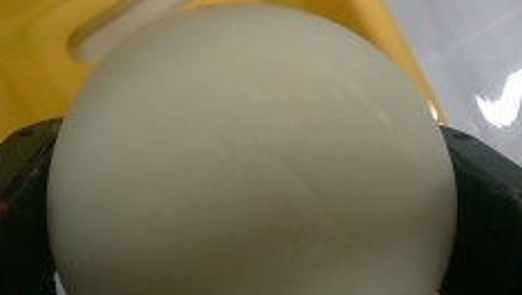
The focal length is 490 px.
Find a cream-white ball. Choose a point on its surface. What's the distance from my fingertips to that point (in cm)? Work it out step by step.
Where the fingertips would meet: at (233, 168), depth ≈ 11.4 cm
Cream-white ball: at (253, 186), depth ≈ 6.8 cm
Forward = object depth - fingertip depth = 6.8 - 11.4 = -4.6 cm
Right of the fingertips ≈ -0.1 cm
Down from the fingertips ≈ 0.0 cm
Distance = √(forward² + right² + down²) = √((-4.6)² + (-0.1)² + 0.0²) = 4.6 cm
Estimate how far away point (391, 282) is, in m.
0.072
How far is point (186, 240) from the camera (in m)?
0.070
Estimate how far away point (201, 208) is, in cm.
6.9
